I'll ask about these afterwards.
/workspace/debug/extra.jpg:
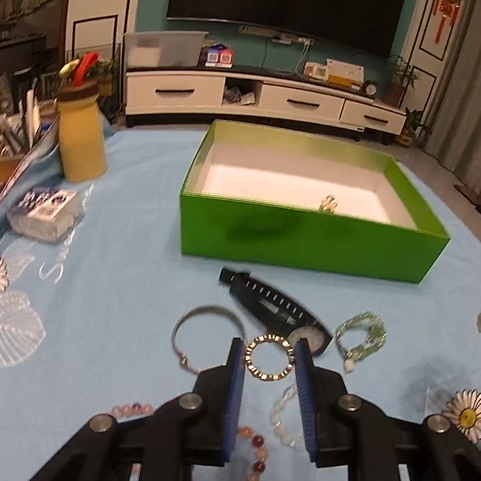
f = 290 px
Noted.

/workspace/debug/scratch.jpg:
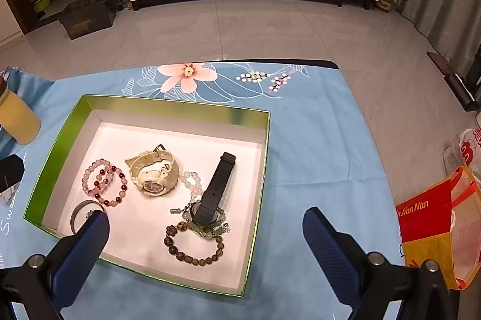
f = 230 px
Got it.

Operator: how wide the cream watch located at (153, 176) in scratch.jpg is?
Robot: 6.2 cm.
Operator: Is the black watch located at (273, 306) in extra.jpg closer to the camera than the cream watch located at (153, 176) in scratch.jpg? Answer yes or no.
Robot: Yes.
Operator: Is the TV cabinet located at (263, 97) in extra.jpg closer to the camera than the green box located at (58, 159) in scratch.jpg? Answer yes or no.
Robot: No.
